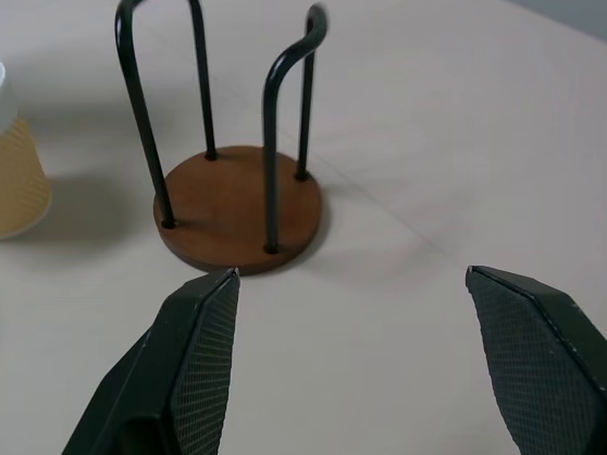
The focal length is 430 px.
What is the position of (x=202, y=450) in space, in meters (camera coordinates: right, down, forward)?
(-0.016, 0.037, 0.070)

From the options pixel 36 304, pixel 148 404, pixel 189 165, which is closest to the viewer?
pixel 148 404

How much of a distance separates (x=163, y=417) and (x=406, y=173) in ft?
0.896

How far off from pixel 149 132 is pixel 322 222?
0.117 metres

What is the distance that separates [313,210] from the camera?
0.889ft

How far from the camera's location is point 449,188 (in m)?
0.300

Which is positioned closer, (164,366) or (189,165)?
(164,366)

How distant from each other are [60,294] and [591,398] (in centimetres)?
24.1

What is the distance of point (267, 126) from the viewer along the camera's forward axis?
0.182 metres

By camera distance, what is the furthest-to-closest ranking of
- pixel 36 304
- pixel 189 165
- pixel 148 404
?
pixel 189 165 → pixel 36 304 → pixel 148 404

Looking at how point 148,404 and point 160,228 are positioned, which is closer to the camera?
point 148,404

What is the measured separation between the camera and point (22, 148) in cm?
23.3

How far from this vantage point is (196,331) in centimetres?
6.9

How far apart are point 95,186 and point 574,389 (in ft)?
0.930

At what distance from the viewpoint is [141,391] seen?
0.060 metres

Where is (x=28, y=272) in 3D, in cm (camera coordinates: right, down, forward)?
(-15.2, 2.5, 23.7)

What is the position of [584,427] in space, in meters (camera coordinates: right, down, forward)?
(0.041, 0.029, 0.061)

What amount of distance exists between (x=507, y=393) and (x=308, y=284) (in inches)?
6.52

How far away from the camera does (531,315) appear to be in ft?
0.242

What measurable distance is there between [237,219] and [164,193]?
4.7 centimetres

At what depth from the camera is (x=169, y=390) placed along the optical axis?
0.197 ft

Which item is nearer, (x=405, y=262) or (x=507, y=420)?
(x=507, y=420)

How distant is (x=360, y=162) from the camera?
0.310 meters
